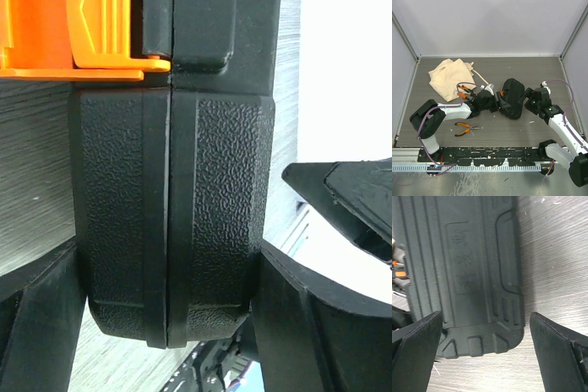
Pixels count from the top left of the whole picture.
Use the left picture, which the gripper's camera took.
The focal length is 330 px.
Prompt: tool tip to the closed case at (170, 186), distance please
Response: 49 mm.

